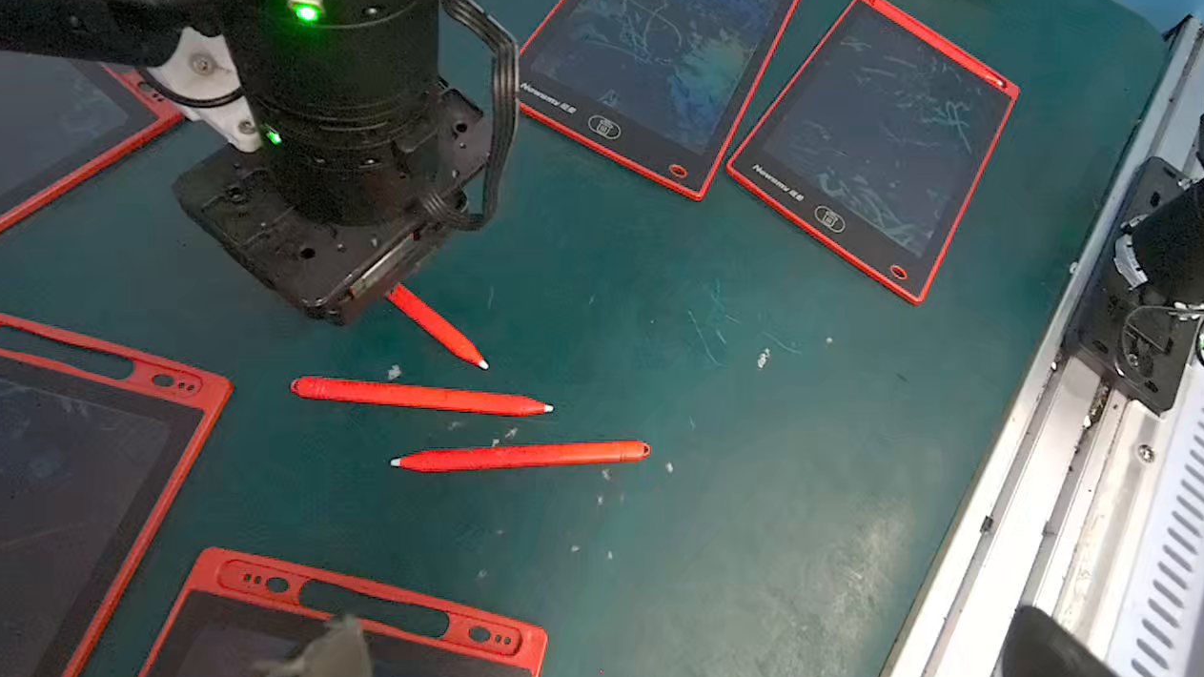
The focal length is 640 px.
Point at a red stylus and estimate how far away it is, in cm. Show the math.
Position in the image: (616, 450)
Edge pixels: (391, 463), (650, 450)
Span in pixels = √((650 - 391)² + (463 - 450)²) = 259 px
Real span ≈ 11.6 cm
Distance = focal length × real span / span in pixels = 640 × 11.6 / 259 = 28.7 cm
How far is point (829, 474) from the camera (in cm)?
32.6
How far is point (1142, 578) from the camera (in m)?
0.341
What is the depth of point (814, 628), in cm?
29.3
